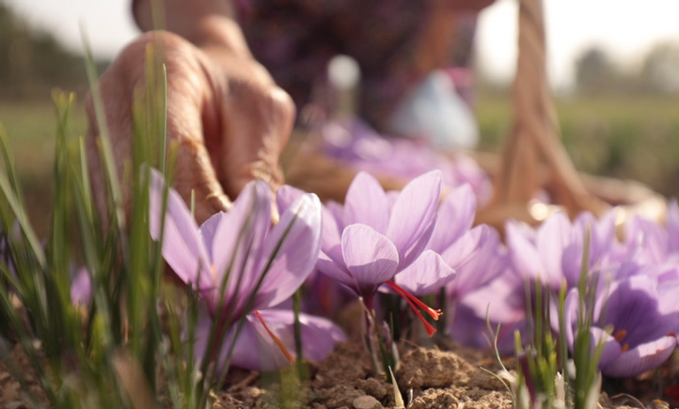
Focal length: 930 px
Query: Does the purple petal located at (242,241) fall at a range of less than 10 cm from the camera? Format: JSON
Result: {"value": false}
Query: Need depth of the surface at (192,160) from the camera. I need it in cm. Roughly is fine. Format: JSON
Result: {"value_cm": 33}
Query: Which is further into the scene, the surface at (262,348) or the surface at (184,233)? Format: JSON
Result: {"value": "surface at (262,348)"}
